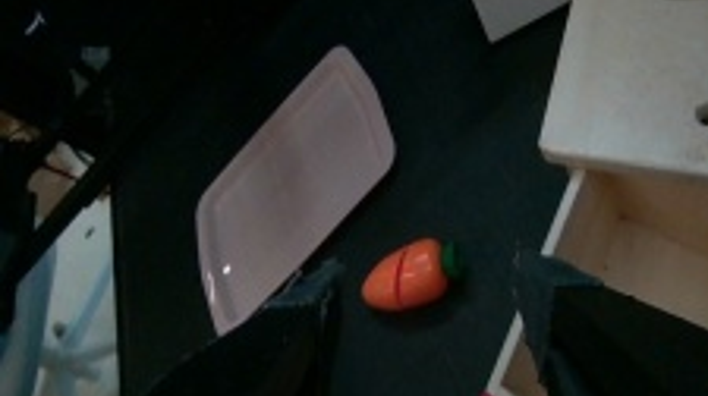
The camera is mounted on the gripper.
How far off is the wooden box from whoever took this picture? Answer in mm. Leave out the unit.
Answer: 228
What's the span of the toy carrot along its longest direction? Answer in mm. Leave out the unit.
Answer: 75
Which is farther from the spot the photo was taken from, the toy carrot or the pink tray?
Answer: pink tray
